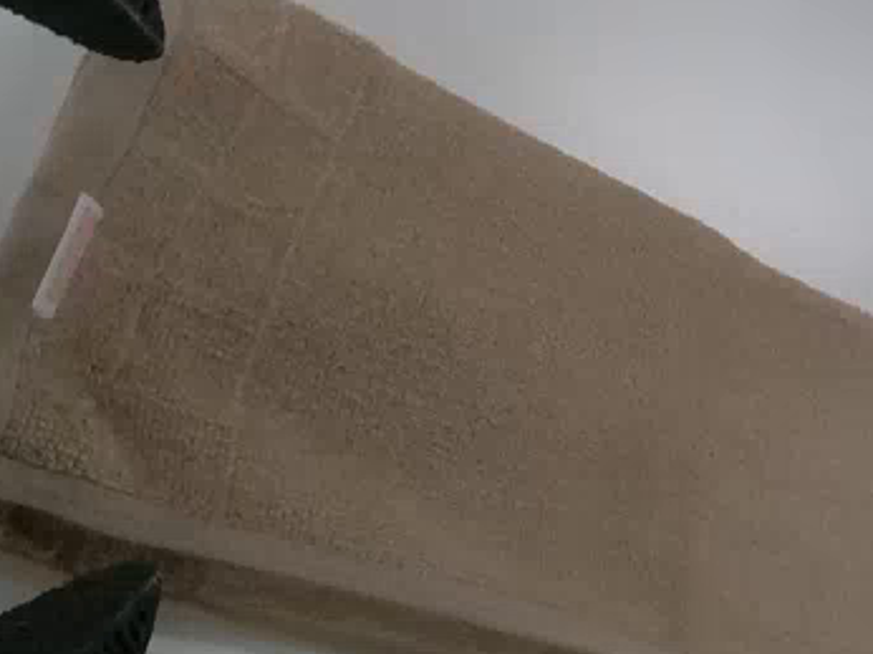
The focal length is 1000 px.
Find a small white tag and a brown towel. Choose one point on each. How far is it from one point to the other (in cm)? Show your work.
Small white tag: pixel (84, 223), depth ~ 23.2 cm
Brown towel: pixel (432, 400), depth ~ 27.8 cm
Offset in the image plane ~ 8.9 cm
Depth offset = 27.8 - 23.2 = 4.6 cm
Total distance = sqrt(offset in the image plane**2 + depth offset**2) = sqrt(8.9**2 + 4.6**2) = 10.0 cm
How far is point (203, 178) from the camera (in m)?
0.26
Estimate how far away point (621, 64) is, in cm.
37.5
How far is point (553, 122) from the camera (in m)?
0.35
